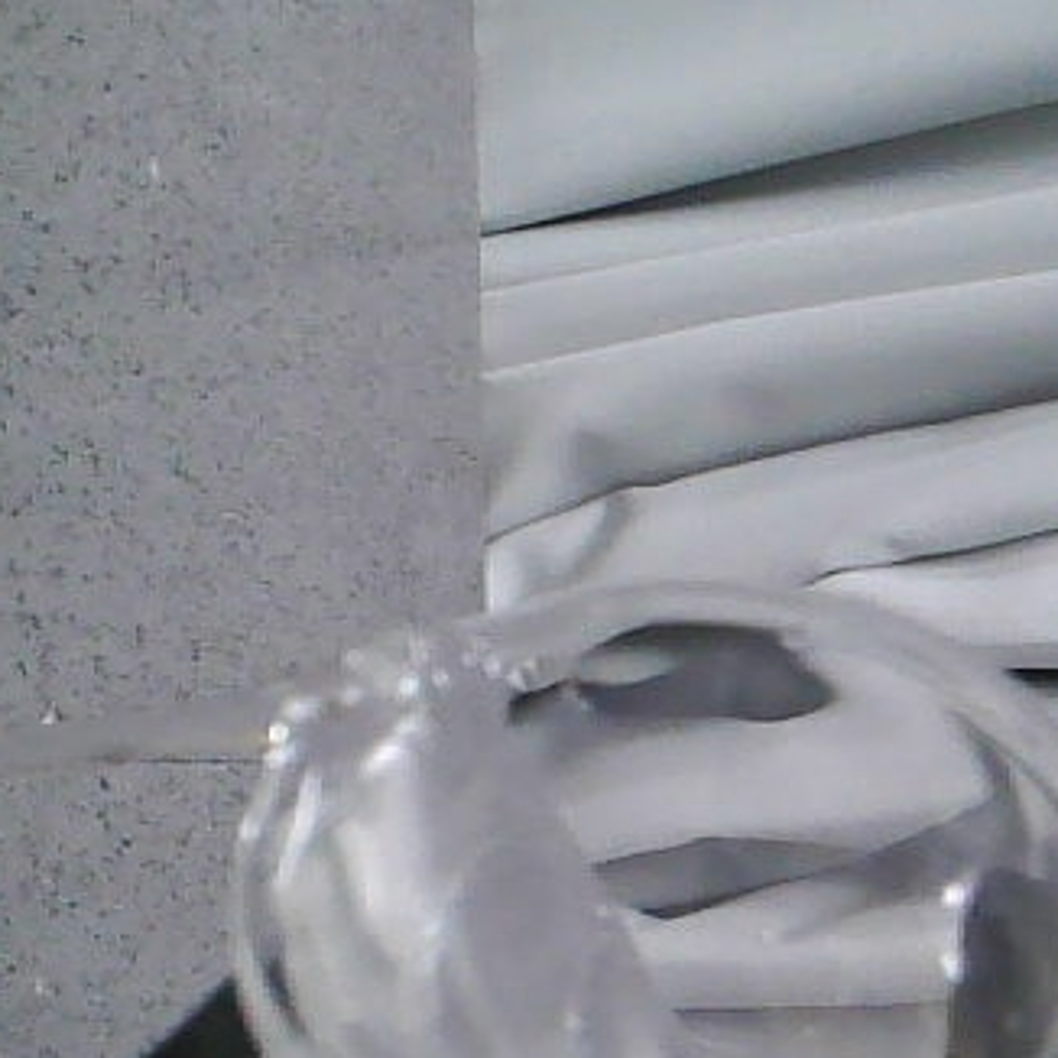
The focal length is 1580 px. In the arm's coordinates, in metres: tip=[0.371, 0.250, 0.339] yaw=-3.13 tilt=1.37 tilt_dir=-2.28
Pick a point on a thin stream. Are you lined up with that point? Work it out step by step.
Thin stream: pixel (98, 748)
Going straight down, the gripper lands at: (706, 993)
Offset right in the image: about 0.183 m (as if seen from straight overhead; perspective puts the point's pixel left of the landing spot)
Offset up in the image: about 0.111 m
Image right, in the arm's axes = (cos(yaw), sin(yaw)) = (cos(-3.13), sin(-3.13)) = (-1.000, -0.012)
Image up, in the arm's axes = (-sin(yaw), cos(yaw)) = (0.012, -1.000)
Move = offset right * image right + offset up * image up = 0.183 * (-1.000, -0.012) + 0.111 * (0.012, -1.000) = (-0.182, -0.113) m
Target = tip + move = (0.371, 0.250) + (-0.182, -0.113) = (0.189, 0.137) m
Length of the move = sqrt((-0.182)^2 + (-0.113)^2) = 0.214 m
Lined up (within 0.02 m)? 0.214 >= 0.02, so no
